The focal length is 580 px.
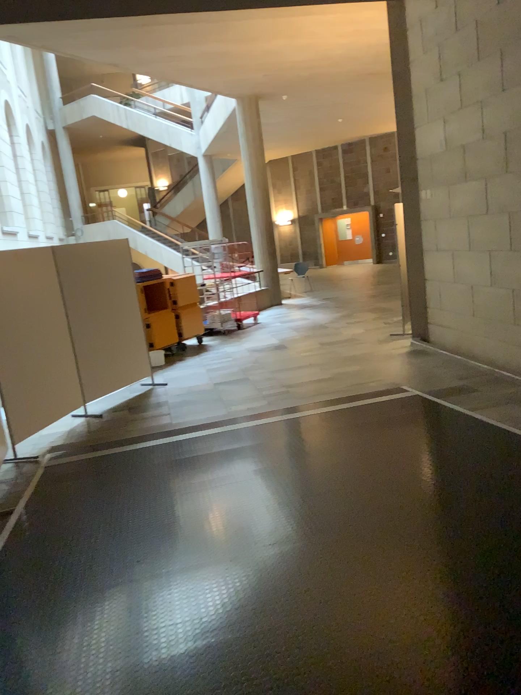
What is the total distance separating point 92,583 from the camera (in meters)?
2.85

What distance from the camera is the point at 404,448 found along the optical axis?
418 cm

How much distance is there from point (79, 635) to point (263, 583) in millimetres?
817

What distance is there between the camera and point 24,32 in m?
3.27

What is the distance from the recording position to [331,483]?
3.68 meters

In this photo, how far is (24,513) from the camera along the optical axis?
13.4ft

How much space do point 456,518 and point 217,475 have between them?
1.73 meters

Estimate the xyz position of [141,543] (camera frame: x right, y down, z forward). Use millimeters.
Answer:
(-673, 1104, 3219)

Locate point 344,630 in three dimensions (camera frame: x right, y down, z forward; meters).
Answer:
(0.32, 1.10, 2.22)

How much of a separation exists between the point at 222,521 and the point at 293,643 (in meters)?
1.20

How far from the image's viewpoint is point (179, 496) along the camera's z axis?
12.5ft

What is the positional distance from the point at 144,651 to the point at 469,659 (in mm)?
1223

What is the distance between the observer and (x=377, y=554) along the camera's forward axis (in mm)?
2752

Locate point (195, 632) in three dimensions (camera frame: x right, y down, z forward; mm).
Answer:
(-269, 1168, 2344)

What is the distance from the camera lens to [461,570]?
2535 mm

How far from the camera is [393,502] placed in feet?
10.8
